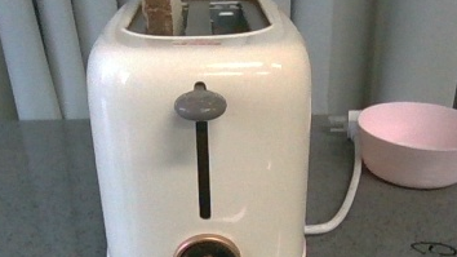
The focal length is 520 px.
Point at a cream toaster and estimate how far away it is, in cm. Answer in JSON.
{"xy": [199, 113], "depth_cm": 22.5}
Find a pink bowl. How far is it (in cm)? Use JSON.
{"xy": [403, 158], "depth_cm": 44.1}
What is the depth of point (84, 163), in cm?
51.4
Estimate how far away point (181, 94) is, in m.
0.25
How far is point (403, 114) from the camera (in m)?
0.53
